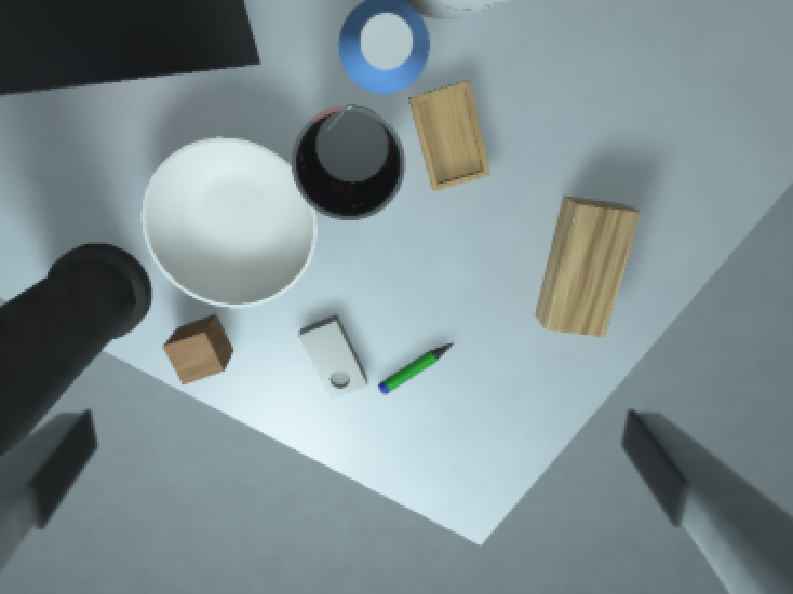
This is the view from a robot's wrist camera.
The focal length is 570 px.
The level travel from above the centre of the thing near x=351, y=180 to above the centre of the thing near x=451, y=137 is 8.4 cm.
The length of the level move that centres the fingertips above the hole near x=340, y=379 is 22.2 cm.
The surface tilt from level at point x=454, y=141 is 0 deg.
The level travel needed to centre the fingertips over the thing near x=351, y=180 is 1.2 cm.
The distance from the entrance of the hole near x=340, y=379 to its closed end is 0.7 cm.
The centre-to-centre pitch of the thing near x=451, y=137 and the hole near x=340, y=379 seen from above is 24.7 cm.
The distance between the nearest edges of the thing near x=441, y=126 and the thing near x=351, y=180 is 2.2 cm.
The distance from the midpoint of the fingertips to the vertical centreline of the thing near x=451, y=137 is 7.2 cm.
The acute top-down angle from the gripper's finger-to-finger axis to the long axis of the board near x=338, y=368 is 66 deg.
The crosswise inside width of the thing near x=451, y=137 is 4.1 cm.
